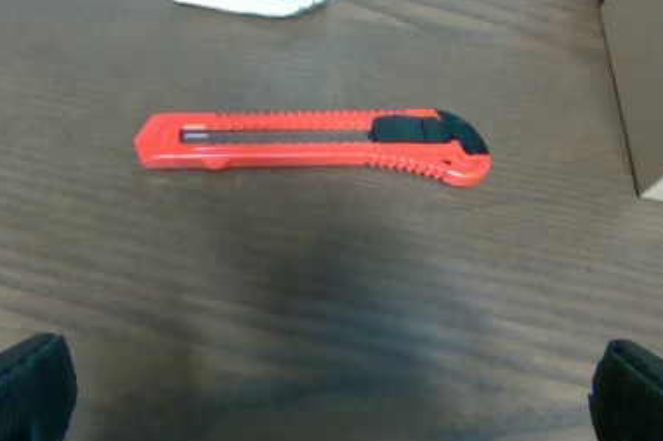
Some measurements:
How far ahead of the fingertips is the red utility knife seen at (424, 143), measured along the gripper's pointing direction? -> 5.9 inches
How far left/right must the TCP travel to sit in line with the red utility knife? -> Right: 1.6 inches
